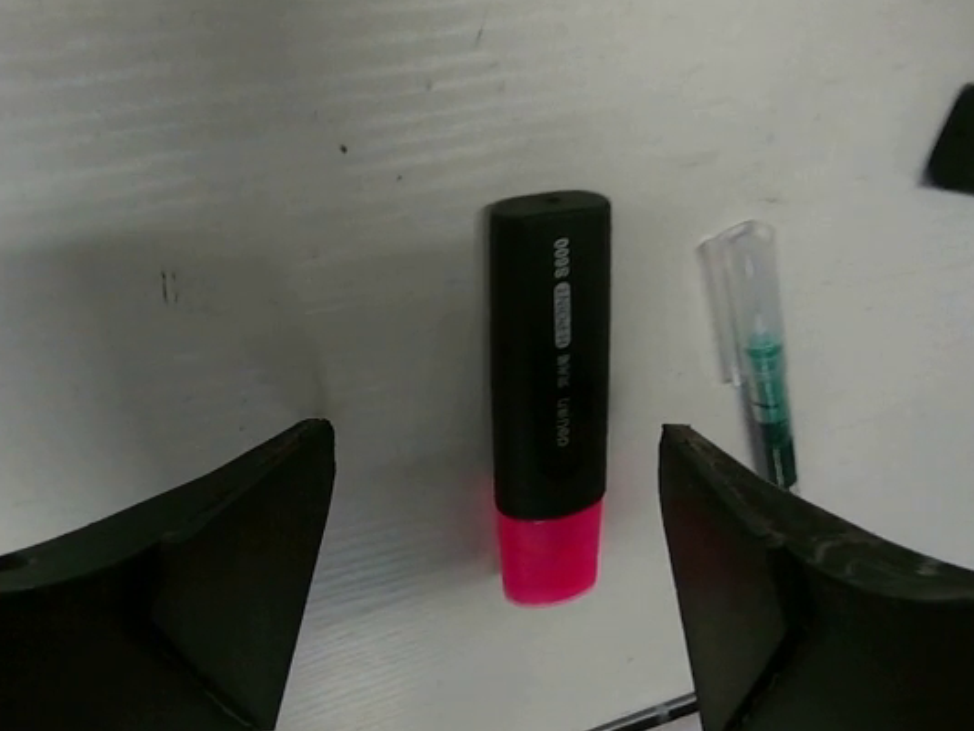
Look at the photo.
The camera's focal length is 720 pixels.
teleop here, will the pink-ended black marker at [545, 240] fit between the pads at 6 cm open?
yes

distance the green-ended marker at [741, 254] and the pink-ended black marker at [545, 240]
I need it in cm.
about 5.1 cm

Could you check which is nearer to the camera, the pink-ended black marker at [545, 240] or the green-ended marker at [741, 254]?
the pink-ended black marker

